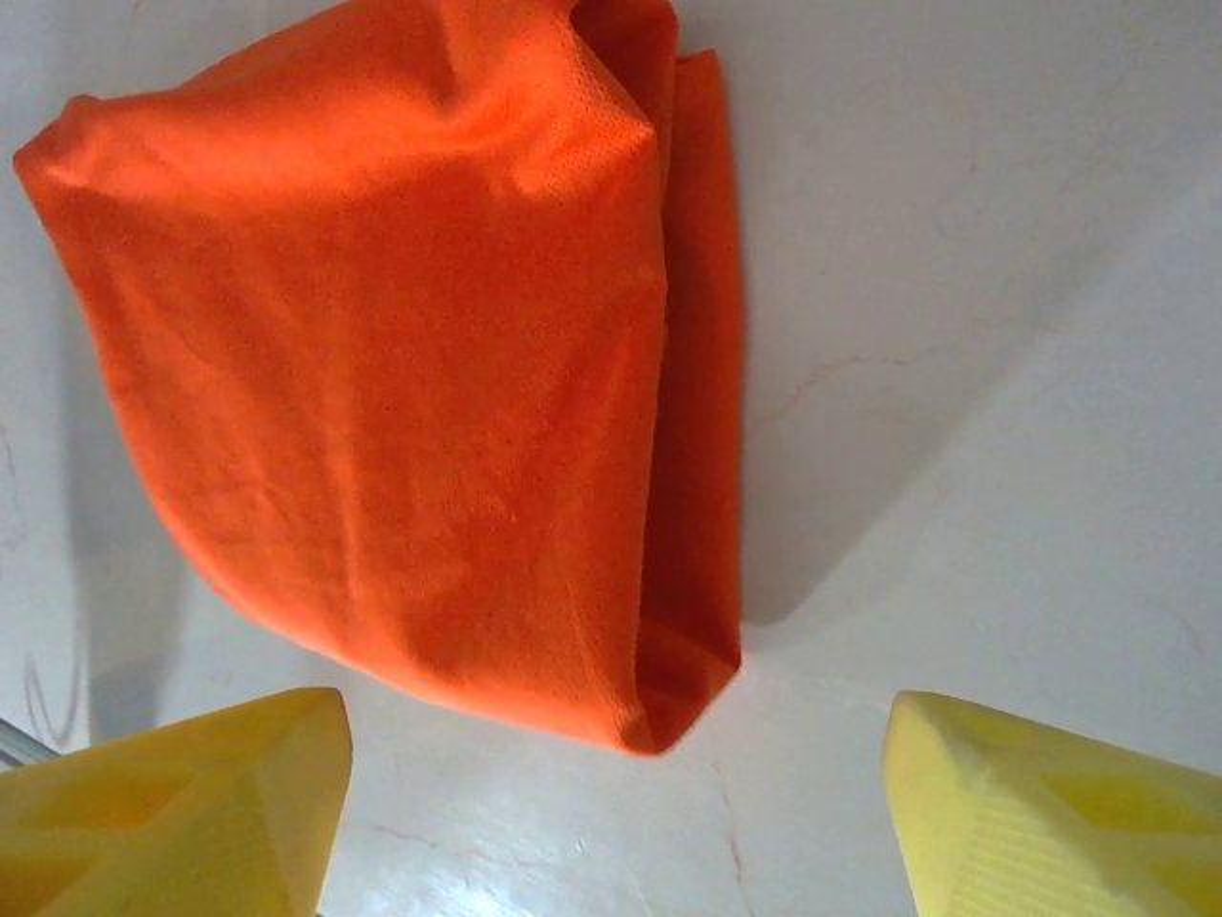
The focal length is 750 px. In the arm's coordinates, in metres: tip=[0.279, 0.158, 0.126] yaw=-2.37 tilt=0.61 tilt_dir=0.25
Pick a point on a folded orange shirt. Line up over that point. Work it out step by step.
Folded orange shirt: at (421, 362)
Where the gripper would land: (846, 526)
Offset right in the picture ≈ -0.099 m
Offset up in the picture ≈ 0.040 m
Picture right, in the arm's axes = (cos(yaw), sin(yaw)) = (cos(-2.37), sin(-2.37)) = (-0.717, -0.697)
Picture up, in the arm's axes = (-sin(yaw), cos(yaw)) = (0.697, -0.717)
Move = offset right × picture right + offset up × picture up = -0.099 × (-0.717, -0.697) + 0.040 × (0.697, -0.717) = (0.099, 0.040) m
New position = tip + move = (0.279, 0.158) + (0.099, 0.040) = (0.378, 0.198) m
Distance to move = √(0.099² + 0.040²) = 0.107 m
Lined up to begin with (within 0.02 m)? 0.107 ≥ 0.02, so no
